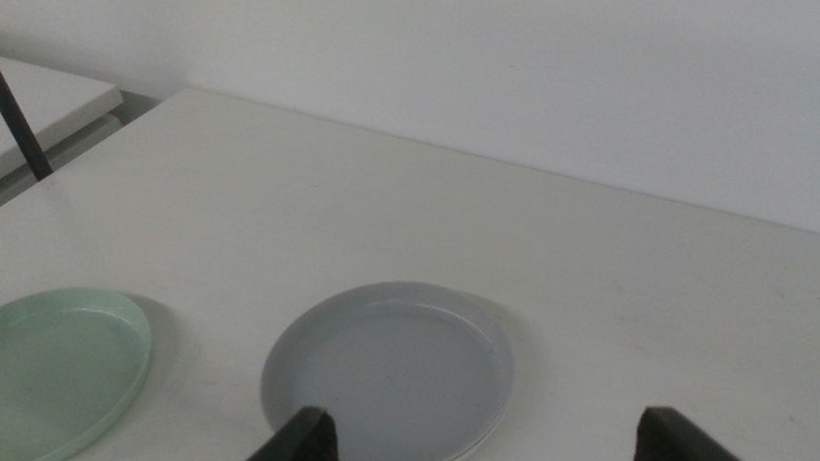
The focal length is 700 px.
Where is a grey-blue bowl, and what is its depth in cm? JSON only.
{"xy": [389, 377], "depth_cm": 52.8}
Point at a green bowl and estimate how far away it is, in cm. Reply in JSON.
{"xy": [45, 377], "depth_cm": 56.3}
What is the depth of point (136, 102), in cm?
102.1
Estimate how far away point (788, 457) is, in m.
0.47
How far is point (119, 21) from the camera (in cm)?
92.2
